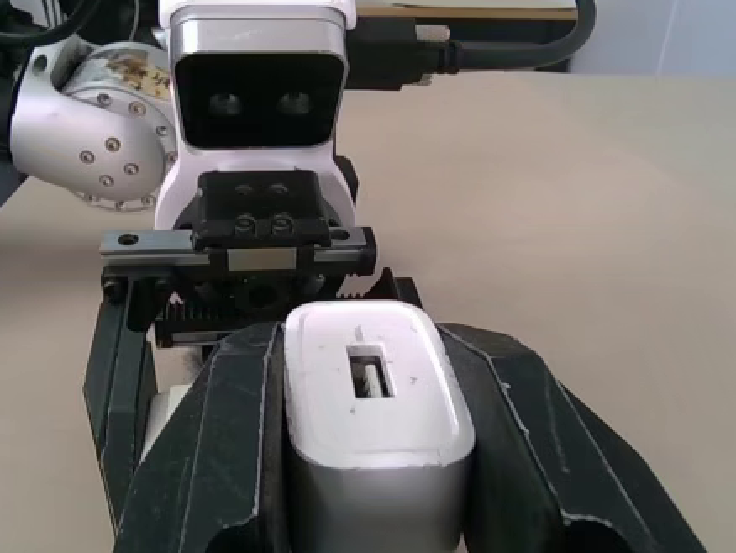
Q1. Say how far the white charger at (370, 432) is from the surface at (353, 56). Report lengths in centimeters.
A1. It's about 12.8 cm.

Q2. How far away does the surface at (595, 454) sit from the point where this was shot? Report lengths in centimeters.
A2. I'd estimate 6.6 cm.

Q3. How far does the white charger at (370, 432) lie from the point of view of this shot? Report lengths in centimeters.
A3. It's 7.4 cm away.

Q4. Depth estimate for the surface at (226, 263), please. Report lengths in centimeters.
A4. Approximately 17.2 cm.

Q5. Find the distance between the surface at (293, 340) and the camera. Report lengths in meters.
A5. The surface at (293, 340) sits about 0.089 m away.

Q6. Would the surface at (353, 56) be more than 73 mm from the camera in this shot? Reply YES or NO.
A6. YES

